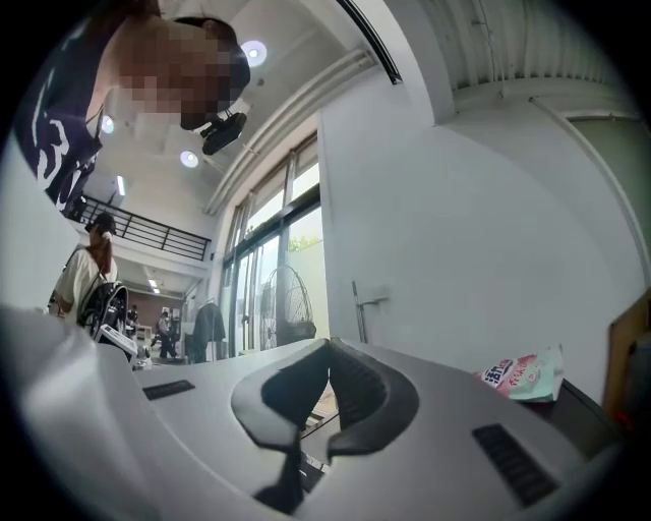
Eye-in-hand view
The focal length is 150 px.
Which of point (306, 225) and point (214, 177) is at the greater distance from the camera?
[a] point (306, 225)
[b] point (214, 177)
[b] point (214, 177)
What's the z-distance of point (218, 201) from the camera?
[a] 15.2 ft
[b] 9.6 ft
[a] 15.2 ft
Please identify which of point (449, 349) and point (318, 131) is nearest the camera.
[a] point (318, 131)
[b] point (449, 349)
[b] point (449, 349)
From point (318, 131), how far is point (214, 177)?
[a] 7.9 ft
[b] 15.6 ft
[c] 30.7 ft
[b] 15.6 ft
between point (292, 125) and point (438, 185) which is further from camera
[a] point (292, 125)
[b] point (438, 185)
[a] point (292, 125)
